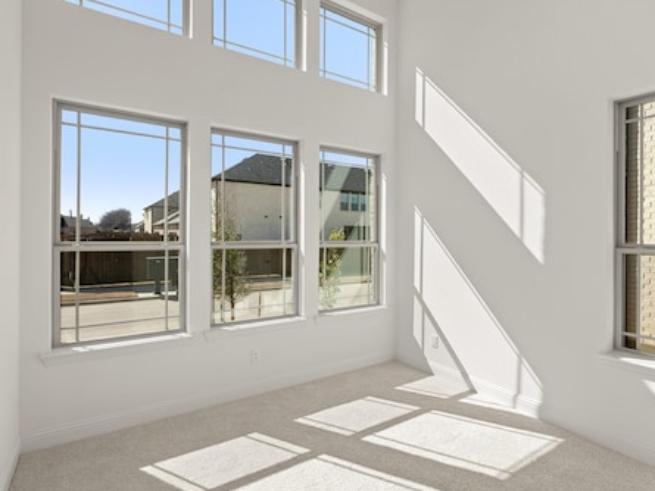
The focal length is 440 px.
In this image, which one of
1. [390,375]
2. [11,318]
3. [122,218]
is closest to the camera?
[11,318]

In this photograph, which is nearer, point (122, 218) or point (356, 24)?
point (122, 218)

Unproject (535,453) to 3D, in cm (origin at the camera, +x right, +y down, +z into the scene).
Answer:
(133, 133, 275)

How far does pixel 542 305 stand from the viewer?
3.22 m

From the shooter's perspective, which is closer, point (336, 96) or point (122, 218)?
point (122, 218)

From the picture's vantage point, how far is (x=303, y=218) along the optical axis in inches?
165

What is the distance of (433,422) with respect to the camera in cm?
325

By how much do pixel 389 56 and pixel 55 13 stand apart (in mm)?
3006

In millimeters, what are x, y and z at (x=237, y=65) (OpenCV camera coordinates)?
(-734, -1509, 3755)

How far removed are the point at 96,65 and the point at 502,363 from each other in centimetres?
378

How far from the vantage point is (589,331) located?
291cm

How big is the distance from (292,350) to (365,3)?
11.7ft

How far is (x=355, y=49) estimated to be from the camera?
4640 mm

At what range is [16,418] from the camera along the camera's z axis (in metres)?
2.88

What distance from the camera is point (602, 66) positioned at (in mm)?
2789

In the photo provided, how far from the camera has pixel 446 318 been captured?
415 centimetres

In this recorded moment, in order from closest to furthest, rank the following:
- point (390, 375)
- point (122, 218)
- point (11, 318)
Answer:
point (11, 318) < point (122, 218) < point (390, 375)

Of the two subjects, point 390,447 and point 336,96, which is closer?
point 390,447

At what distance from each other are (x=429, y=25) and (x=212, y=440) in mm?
4111

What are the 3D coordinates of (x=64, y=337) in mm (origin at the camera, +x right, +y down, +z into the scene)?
(-1791, 629, 3233)

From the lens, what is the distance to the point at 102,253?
11.1 ft

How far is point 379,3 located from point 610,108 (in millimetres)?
2799

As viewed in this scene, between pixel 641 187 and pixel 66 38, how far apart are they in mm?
3903
